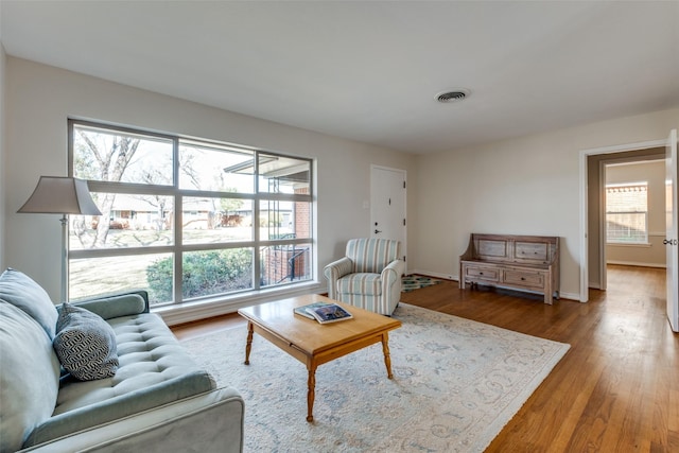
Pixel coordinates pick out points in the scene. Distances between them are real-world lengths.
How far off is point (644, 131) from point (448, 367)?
150 inches

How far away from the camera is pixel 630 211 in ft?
22.2

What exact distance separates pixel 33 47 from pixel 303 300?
9.18 feet

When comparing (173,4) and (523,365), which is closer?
(173,4)

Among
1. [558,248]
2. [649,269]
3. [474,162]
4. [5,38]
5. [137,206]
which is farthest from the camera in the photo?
[649,269]

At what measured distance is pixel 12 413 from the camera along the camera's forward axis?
739 millimetres

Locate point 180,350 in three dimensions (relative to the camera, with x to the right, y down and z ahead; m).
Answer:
(-0.83, 0.65, 1.56)

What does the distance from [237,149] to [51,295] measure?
7.37 feet

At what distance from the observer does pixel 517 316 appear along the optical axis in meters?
3.34

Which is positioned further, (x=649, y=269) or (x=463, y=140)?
(x=649, y=269)

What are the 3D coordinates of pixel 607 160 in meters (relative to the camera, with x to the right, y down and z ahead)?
(4.13, -1.01, 4.57)

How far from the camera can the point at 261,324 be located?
79.7 inches

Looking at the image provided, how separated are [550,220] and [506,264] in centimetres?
92

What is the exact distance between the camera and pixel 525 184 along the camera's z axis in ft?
14.8

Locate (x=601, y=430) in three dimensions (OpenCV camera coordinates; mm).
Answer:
(1389, 1082, 1577)

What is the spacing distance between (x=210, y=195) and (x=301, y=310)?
197 centimetres

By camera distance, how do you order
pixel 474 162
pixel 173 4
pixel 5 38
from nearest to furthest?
pixel 173 4 → pixel 5 38 → pixel 474 162

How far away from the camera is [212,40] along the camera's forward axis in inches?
83.1

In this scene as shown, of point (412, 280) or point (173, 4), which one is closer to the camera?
point (173, 4)

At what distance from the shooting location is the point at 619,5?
1.77m

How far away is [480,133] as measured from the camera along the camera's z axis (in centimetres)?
430

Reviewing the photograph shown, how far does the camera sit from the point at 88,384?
1.21 m

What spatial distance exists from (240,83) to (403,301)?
3.15 m
